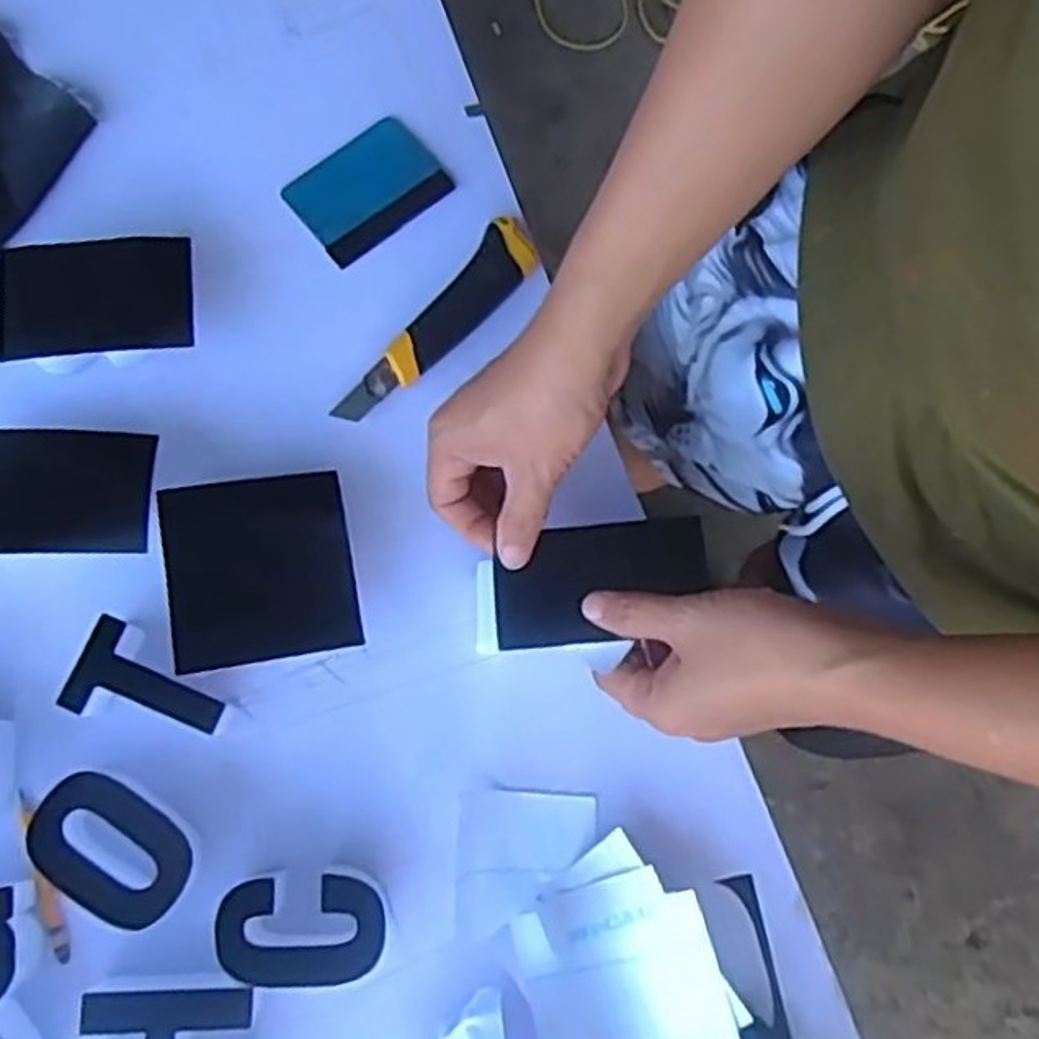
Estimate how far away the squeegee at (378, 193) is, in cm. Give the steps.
Opposite edges: (309, 232), (427, 146)
Physical size across the line of sight ≈ 9.8 cm
Apparent size = √((427 − 309)² + (232 − 146)²) = 146 px
Focal length ≈ 970 px
Depth = focal length × physical size ÷ apparent size = 970 × 9.8 ÷ 146 = 65.1 cm
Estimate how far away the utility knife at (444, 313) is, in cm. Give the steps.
Opposite edges: (521, 223), (352, 422)
Physical size across the line of sight ≈ 16.6 cm
Apparent size = √((521 − 352)² + (422 − 223)²) = 261 px
Depth = focal length × physical size ÷ apparent size = 970 × 16.6 ÷ 261 = 61.7 cm
